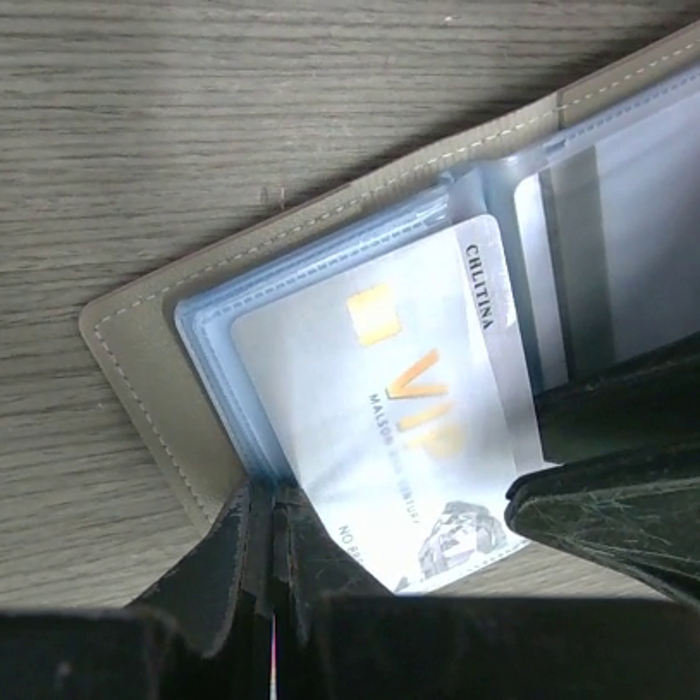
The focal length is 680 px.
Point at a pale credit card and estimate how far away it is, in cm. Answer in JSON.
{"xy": [405, 437], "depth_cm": 14.4}
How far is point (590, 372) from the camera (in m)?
0.157
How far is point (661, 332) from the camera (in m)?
0.158
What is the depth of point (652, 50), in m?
0.137
